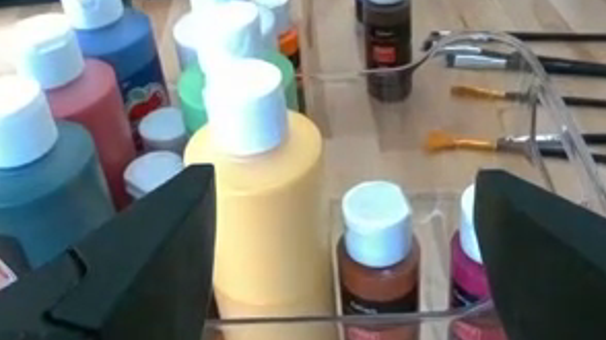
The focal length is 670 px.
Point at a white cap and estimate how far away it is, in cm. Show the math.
Position in the image: (374, 207)
Endpoints: (375, 181), (380, 266)
Apparent size = √((380 − 375)² + (266 − 181)²) = 85 px
Real size ≈ 3.2 cm
Depth = focal length × real size / apparent size = 670 × 3.2 / 85 = 25.2 cm
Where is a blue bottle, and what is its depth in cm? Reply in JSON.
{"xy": [112, 27], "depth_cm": 31.8}
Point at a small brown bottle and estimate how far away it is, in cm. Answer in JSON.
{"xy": [388, 11], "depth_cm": 45.6}
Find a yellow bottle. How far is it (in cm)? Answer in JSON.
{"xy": [260, 141], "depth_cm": 22.1}
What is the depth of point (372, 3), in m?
0.46
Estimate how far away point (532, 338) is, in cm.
8.7
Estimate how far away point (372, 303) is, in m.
0.26
